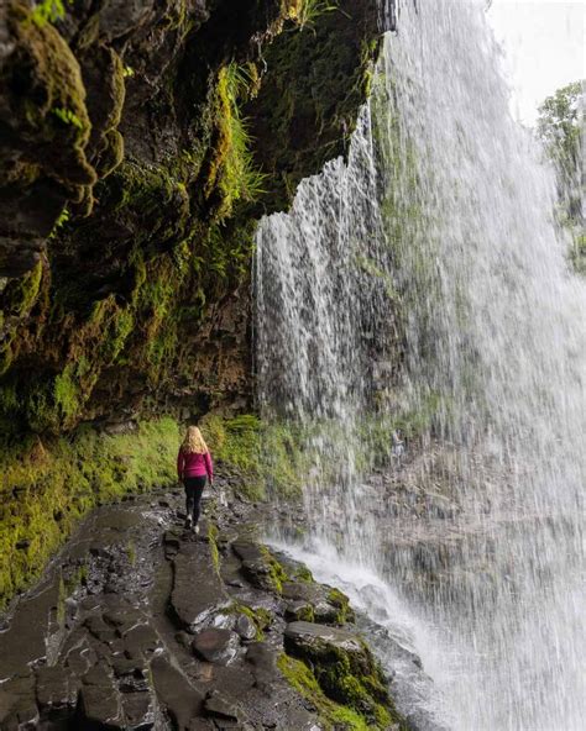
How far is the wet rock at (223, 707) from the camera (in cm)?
453.5
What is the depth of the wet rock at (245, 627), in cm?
596.1
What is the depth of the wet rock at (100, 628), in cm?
562.5
